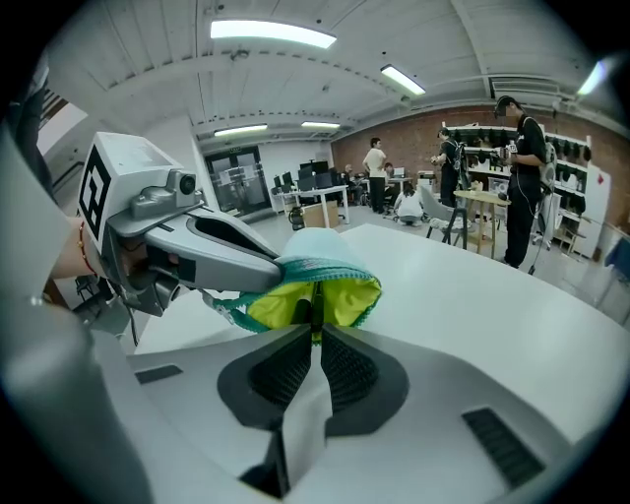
The camera sees the surface at [357, 148] at a depth of 14ft.
The camera sees the surface at [421, 144] at a depth of 9ft.
The camera sees the surface at [285, 215] at a depth of 16ft.
The camera sees the surface at [302, 137] at a depth of 15ft.
The camera sees the surface at [423, 234] at a depth of 6ft.
The camera sees the surface at [396, 251] at a depth of 1ft.
